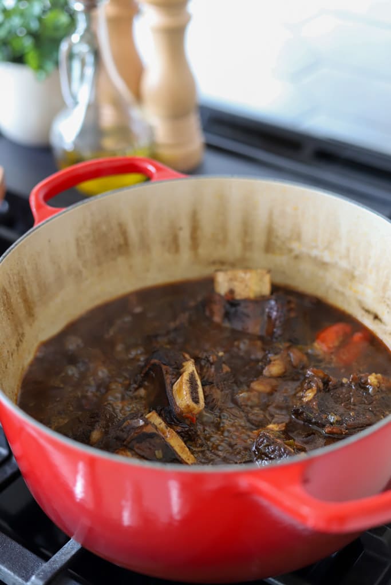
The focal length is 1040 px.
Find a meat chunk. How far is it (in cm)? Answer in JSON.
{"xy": [145, 440], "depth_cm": 59.3}
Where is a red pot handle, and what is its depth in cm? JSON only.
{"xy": [91, 173], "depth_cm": 72.9}
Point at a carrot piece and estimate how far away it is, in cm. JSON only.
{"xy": [333, 336], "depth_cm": 71.1}
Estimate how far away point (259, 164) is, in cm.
93.5
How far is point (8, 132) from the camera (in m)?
0.96
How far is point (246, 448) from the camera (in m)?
0.62
